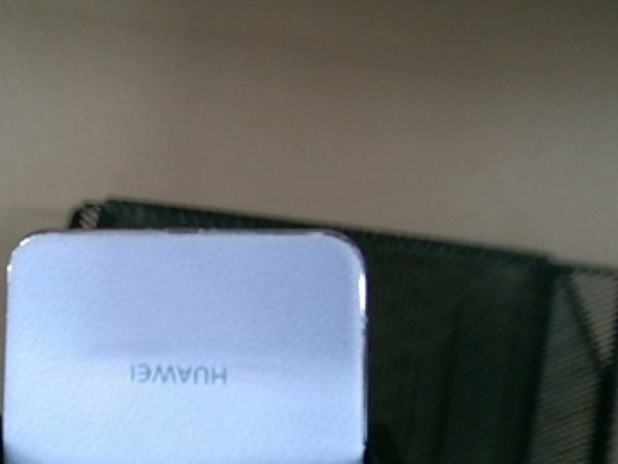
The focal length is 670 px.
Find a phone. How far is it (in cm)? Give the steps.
Pixel: (184, 431)
Opposite edges: (4, 421), (364, 421)
Size in the image = 364 - 4 = 360 px
Real size ≈ 7.4 cm
Depth = focal length × real size / size in the image = 670 × 7.4 / 360 = 13.8 cm
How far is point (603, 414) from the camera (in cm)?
29.7
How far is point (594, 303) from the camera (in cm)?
31.6
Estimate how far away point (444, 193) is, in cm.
35.6
